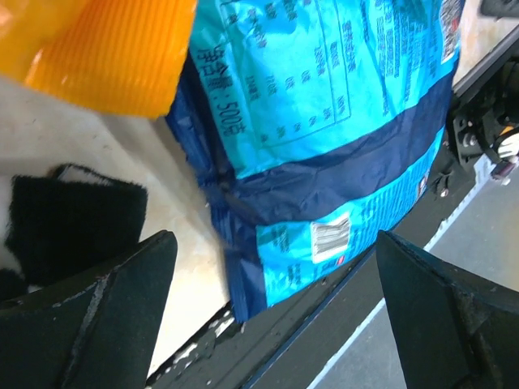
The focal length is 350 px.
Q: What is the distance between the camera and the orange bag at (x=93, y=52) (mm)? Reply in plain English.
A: The orange bag at (x=93, y=52) lies at roughly 66 millimeters from the camera.
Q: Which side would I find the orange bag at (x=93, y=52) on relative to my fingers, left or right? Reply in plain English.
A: Relative to my fingers, the orange bag at (x=93, y=52) is on my left.
